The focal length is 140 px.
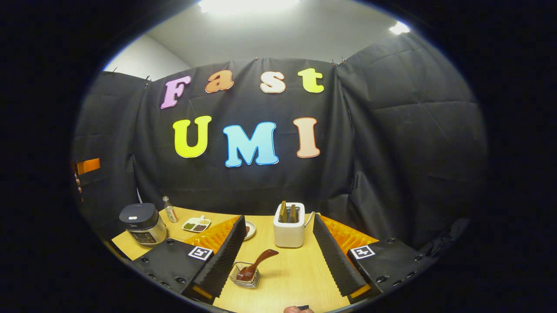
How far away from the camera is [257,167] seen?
3.053ft

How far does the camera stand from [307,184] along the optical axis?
3.197ft

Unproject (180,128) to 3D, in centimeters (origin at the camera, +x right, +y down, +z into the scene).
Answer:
(-74.3, -25.9, 82.5)

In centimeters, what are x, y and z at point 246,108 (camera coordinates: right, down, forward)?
(-23.8, -40.8, 89.7)

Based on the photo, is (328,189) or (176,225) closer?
(176,225)

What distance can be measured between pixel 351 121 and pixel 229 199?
1.124 metres

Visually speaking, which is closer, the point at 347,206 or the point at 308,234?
the point at 308,234

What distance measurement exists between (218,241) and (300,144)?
0.910 m

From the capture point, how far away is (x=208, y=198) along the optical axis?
2.937 feet

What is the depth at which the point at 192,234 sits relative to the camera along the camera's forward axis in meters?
0.546

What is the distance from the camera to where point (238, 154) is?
914 mm

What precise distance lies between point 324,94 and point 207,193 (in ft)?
4.006

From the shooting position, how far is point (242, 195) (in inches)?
36.31

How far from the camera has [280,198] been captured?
0.952 m

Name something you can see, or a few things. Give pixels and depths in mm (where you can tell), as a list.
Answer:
- rice cooker (143, 223)
- table (286, 278)
- wire chopstick holder (246, 275)
- white toaster (289, 225): 477 mm

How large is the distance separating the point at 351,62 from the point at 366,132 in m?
0.715

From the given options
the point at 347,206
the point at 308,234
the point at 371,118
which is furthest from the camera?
the point at 347,206

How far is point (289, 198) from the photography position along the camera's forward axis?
95.9 cm
